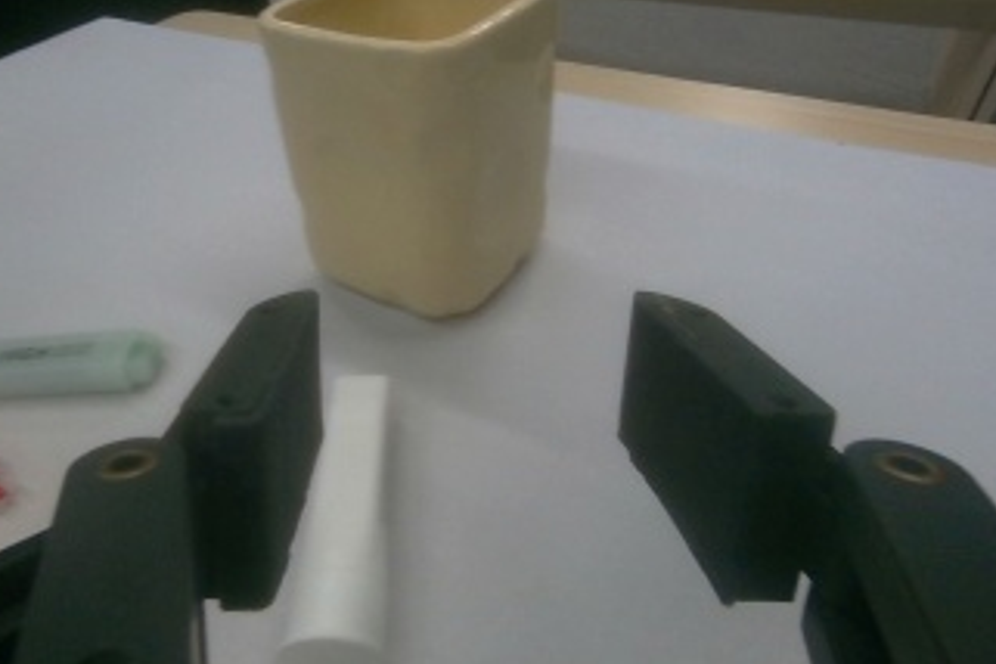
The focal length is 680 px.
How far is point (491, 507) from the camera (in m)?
0.202
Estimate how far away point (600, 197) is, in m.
0.326
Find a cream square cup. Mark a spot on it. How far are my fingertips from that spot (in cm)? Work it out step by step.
Where the fingertips would meet: at (464, 334), depth ~ 11.2 cm
Cream square cup: at (411, 48), depth ~ 19.8 cm
Forward = object depth - fingertip depth = 19.8 - 11.2 = 8.6 cm
Right of the fingertips ~ -0.9 cm
Down from the fingertips ~ -7.9 cm
Distance = sqrt(forward**2 + right**2 + down**2) = sqrt(8.6**2 + (-0.9)**2 + (-7.9)**2) = 11.7 cm
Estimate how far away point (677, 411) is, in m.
0.086
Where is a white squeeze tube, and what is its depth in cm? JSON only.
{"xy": [336, 615], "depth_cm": 15.6}
